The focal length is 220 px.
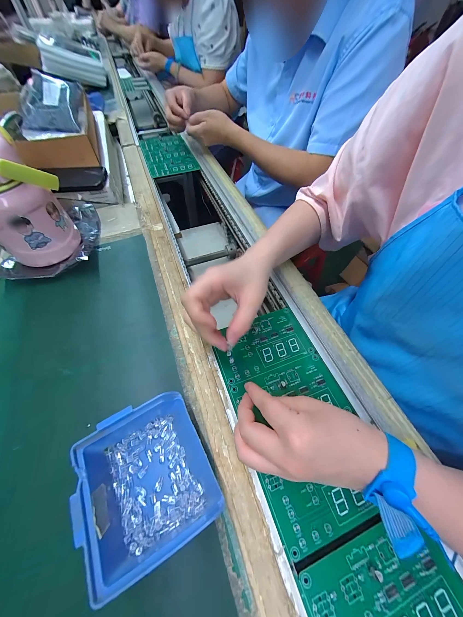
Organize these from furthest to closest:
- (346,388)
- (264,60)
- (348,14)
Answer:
(264,60) > (348,14) > (346,388)

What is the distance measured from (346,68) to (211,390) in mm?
594

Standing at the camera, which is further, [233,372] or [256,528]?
[233,372]

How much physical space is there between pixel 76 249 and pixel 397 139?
448mm

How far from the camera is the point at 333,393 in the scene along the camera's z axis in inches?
10.15

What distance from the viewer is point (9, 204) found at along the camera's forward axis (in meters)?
0.27

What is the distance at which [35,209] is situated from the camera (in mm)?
294

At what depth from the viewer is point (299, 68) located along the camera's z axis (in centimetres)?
45.3

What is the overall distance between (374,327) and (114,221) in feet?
1.55

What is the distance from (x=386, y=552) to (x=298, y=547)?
7.5 cm

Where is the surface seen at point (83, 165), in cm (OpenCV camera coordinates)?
(-29.8, -28.8, 43.5)

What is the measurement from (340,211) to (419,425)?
28.6cm

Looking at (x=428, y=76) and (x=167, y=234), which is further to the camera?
(x=167, y=234)

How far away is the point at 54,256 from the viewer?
0.34m

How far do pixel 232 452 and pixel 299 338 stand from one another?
6.30 inches

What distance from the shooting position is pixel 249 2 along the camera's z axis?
408 millimetres

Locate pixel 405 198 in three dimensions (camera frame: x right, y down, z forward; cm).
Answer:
(17.9, -11.3, 22.2)

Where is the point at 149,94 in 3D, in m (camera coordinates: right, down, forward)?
(-0.348, -0.912, 0.922)

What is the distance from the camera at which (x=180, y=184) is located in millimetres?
917

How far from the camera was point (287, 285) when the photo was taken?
0.33 metres

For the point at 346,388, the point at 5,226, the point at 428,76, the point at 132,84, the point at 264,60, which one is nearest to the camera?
the point at 428,76

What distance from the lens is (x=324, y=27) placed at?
0.38 m

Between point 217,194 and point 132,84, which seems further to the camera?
point 132,84
